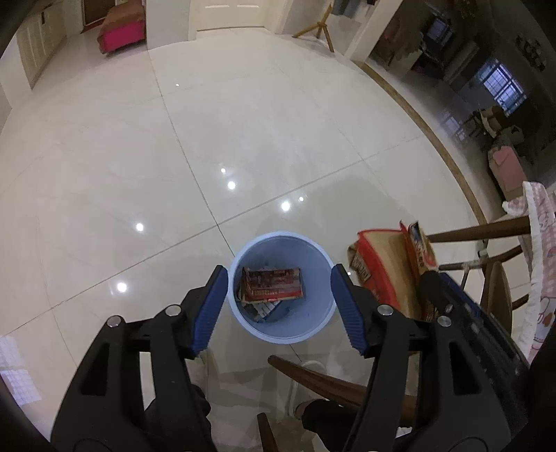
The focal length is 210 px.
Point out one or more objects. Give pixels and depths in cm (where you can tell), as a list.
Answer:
- chair (499, 290)
- packet (273, 283): 55.2 cm

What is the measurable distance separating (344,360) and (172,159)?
3.230ft

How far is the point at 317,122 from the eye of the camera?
102.8 centimetres

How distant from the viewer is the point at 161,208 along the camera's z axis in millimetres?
653

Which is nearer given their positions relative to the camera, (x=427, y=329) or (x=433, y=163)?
(x=427, y=329)

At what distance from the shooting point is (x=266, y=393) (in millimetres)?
506

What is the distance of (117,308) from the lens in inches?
19.02

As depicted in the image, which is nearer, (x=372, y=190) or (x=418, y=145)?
(x=372, y=190)

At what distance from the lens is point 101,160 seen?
64.2 cm

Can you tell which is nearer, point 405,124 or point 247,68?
point 247,68

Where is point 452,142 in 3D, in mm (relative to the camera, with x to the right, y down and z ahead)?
(1870, -791, 1669)

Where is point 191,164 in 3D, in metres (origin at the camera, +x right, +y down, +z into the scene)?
(-0.331, -0.188, 0.746)

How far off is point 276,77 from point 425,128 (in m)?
1.382

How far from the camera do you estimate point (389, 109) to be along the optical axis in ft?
4.552

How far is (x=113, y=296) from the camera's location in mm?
492

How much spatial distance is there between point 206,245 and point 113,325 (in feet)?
2.016

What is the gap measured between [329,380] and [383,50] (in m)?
2.940

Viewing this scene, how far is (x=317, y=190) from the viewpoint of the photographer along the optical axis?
2.795ft
